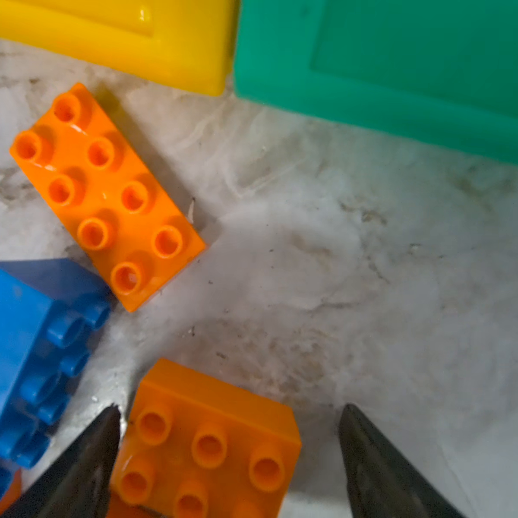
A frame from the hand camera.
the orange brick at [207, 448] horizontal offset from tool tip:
7 millimeters left
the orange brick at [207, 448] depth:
78 millimeters
